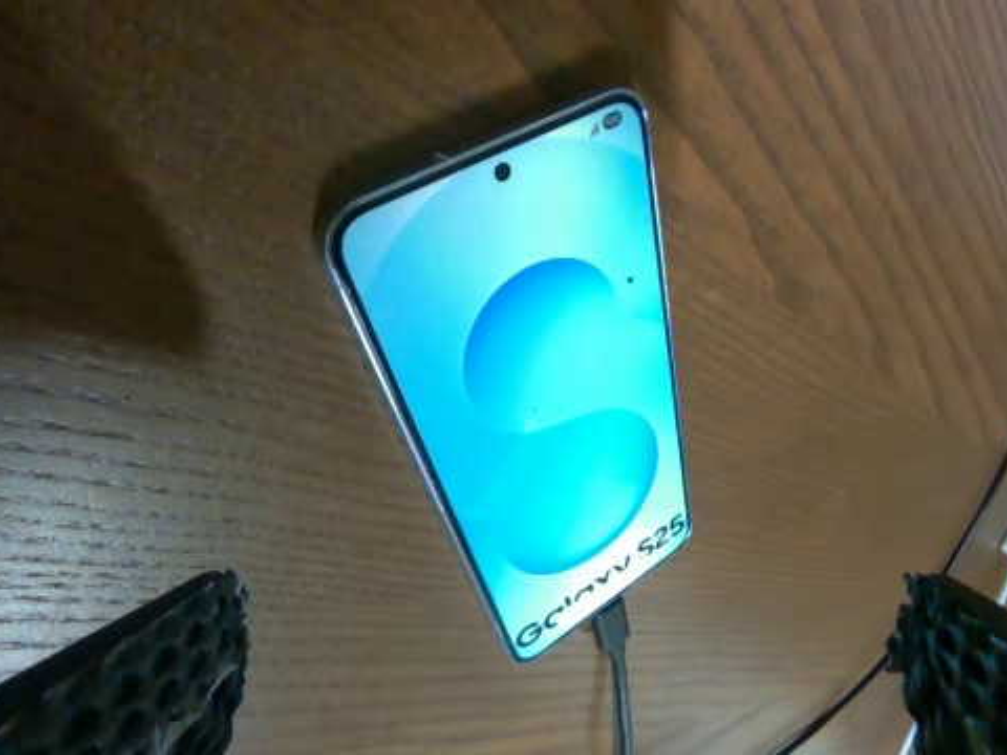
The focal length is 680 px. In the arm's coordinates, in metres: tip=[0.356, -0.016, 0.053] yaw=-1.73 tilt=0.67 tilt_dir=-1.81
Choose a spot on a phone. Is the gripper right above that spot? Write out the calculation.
Phone: at (496, 261)
Going straight down, the gripper lands at: (364, 423)
Offset right in the picture ≈ 0.027 m
Offset up in the picture ≈ 0.031 m
Picture right, in the arm's axes = (cos(yaw), sin(yaw)) = (cos(-1.73), sin(-1.73)) = (-0.159, -0.987)
Picture up, in the arm's axes = (-sin(yaw), cos(yaw)) = (0.987, -0.159)
Move = offset right × picture right + offset up × picture up = 0.027 × (-0.159, -0.987) + 0.031 × (0.987, -0.159) = (0.026, -0.032) m
New position = tip + move = (0.356, -0.016) + (0.026, -0.032) = (0.382, -0.048) m
Distance to move = √(0.026² + (-0.032)²) = 0.041 m
Lined up (within 0.02 m)? 0.041 ≥ 0.02, so no
